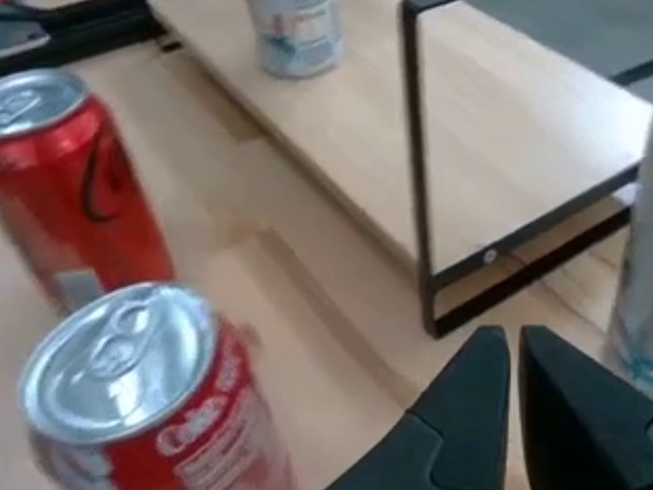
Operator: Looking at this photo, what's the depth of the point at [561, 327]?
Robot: about 0.341 m
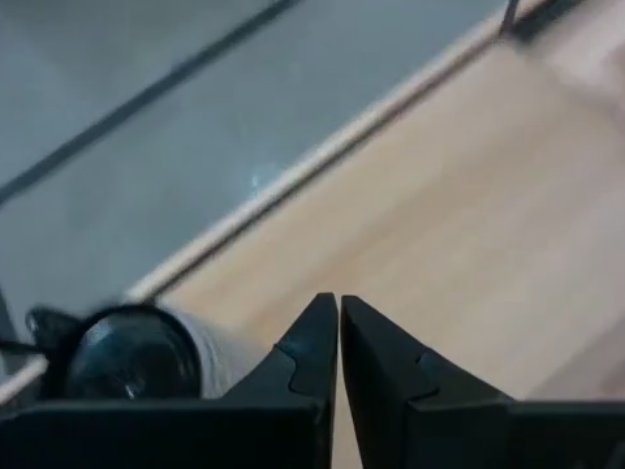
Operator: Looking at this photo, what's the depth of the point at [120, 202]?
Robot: about 1.363 m
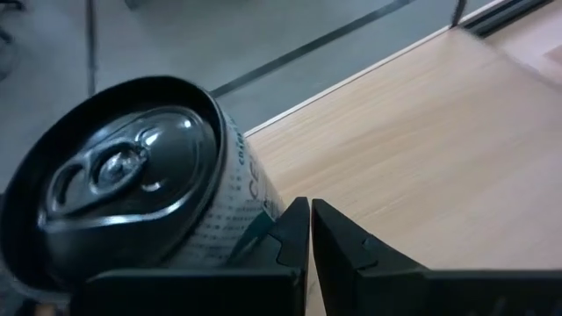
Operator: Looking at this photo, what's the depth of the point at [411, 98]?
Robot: about 0.241 m
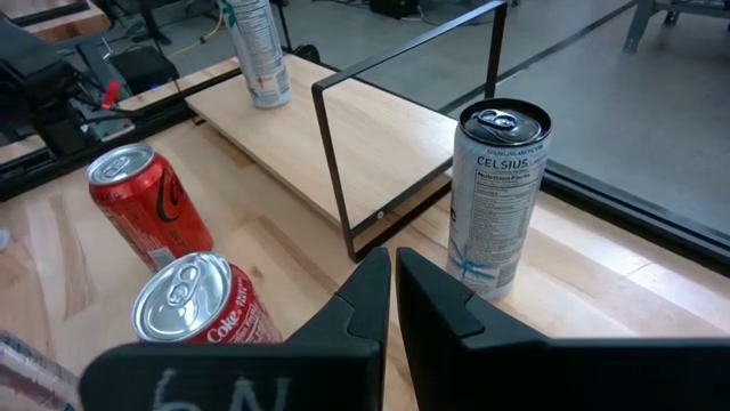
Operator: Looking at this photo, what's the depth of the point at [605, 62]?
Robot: about 2.302 m
